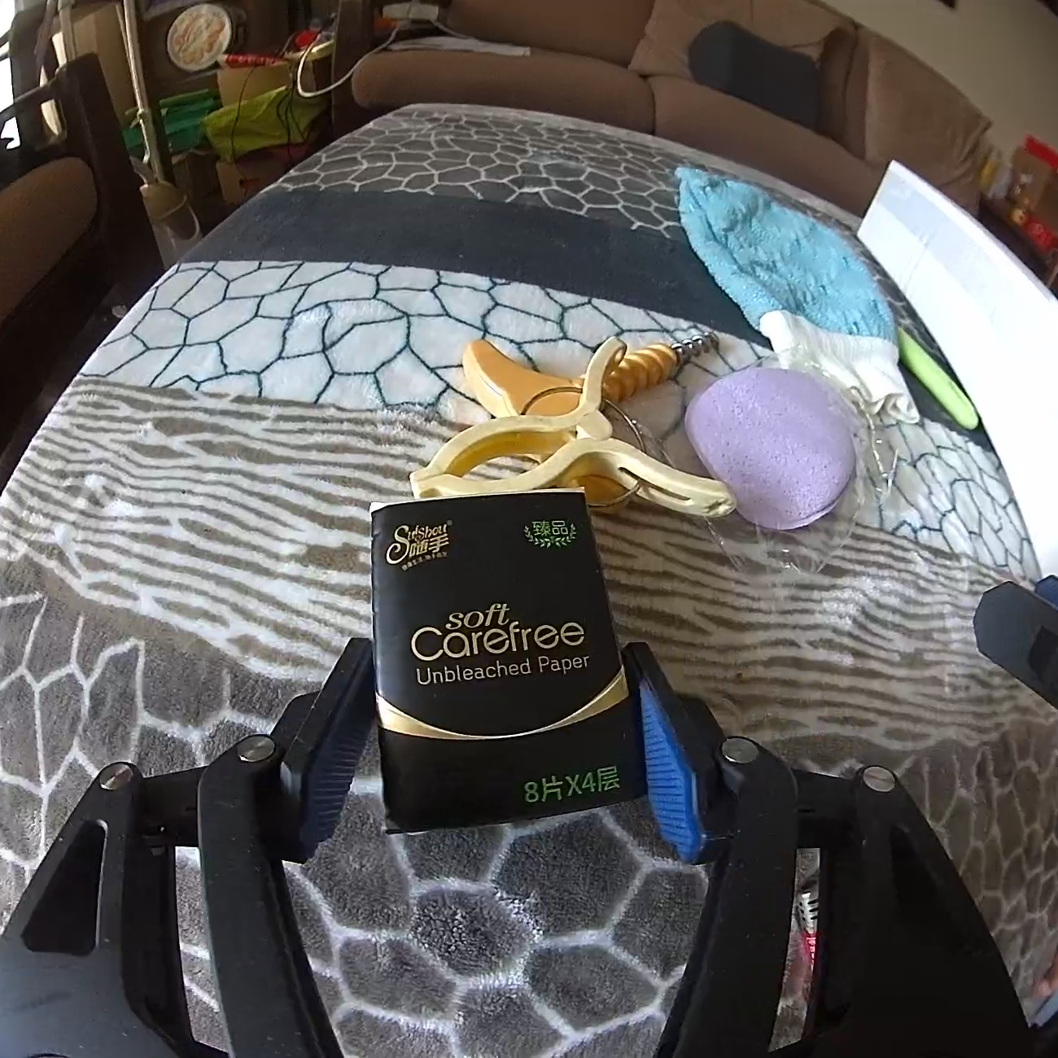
Question: Is the width of the black tissue pack shorter than 4 inches?
A: Yes
B: No
Answer: A

Question: As the camera sees it, how much left or right, up or down, and forward or back does the black tissue pack at pixel 508,710 need to travel to get to the blue cloth at pixel 770,255?
A: 6.5 inches left, then 7.9 inches down, then 5.9 inches forward
B: 6.5 inches right, then 7.9 inches up, then 5.9 inches forward
C: 6.5 inches left, then 7.9 inches up, then 5.9 inches forward
D: 6.5 inches right, then 7.9 inches down, then 5.9 inches forward
Answer: B

